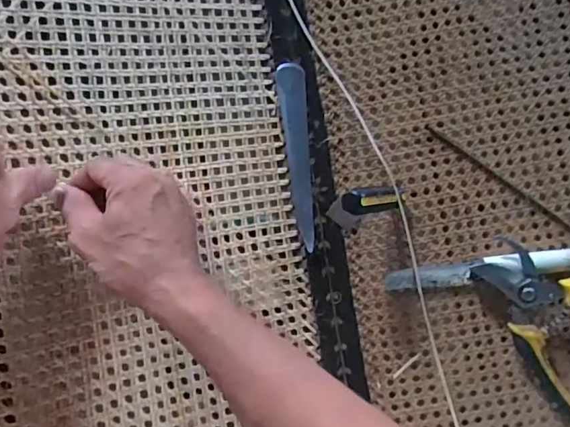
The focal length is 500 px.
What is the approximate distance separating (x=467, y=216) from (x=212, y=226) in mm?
250

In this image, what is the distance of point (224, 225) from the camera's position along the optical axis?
0.463 m

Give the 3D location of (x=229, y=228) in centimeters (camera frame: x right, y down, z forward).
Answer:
(-5.2, 1.4, 46.5)

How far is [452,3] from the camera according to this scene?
0.502 m

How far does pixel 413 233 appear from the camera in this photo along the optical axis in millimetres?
500

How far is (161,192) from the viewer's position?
34.9cm

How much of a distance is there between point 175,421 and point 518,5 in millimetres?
510

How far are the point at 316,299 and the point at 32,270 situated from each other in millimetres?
256

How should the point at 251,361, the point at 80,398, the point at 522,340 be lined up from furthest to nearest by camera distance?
1. the point at 522,340
2. the point at 80,398
3. the point at 251,361

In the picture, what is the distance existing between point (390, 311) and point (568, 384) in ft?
0.601

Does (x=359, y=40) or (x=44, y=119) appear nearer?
(x=44, y=119)

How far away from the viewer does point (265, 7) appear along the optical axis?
50.0 centimetres

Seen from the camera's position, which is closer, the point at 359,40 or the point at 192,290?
the point at 192,290

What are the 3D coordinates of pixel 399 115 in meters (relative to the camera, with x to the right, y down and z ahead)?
(0.114, -0.098, 0.500)

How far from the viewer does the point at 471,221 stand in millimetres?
501

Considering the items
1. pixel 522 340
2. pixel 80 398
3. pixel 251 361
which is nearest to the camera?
pixel 251 361

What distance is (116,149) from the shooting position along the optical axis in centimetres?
42.3

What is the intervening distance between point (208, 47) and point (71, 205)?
0.204 metres

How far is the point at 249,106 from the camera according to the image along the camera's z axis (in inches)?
19.07

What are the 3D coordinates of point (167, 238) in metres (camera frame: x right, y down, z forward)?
(-0.080, 0.017, 0.338)

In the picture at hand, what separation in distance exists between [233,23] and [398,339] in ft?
1.141

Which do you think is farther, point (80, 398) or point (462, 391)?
point (462, 391)

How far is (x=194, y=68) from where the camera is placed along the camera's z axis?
18.32 inches
